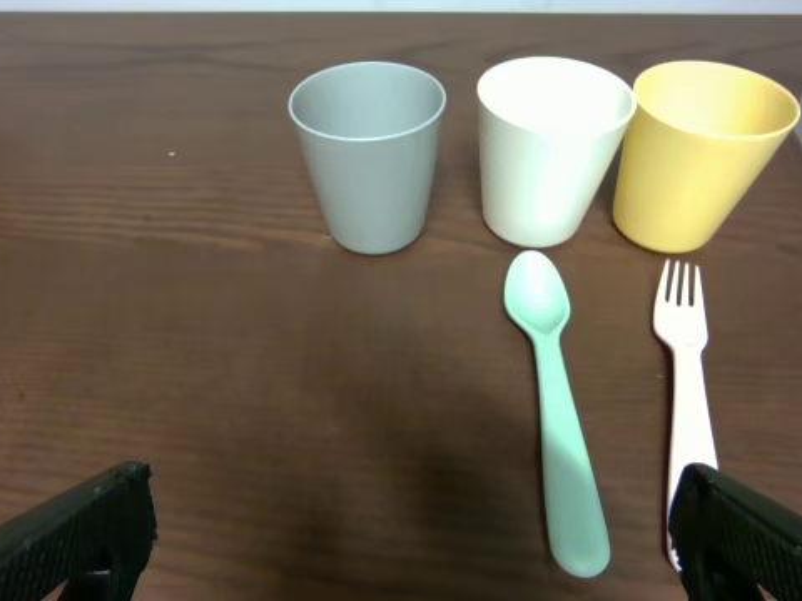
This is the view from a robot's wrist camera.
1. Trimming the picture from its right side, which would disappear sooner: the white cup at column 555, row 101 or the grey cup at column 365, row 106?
the white cup
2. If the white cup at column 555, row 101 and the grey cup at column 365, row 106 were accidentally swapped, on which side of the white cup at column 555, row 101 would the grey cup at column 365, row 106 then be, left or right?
right
